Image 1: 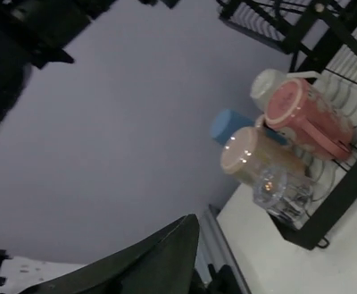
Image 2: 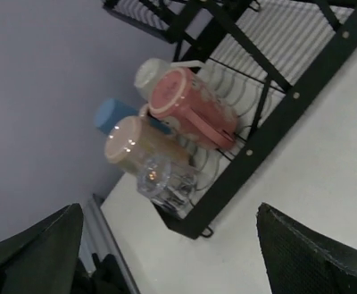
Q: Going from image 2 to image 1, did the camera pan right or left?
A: Left
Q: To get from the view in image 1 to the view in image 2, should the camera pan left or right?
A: Right
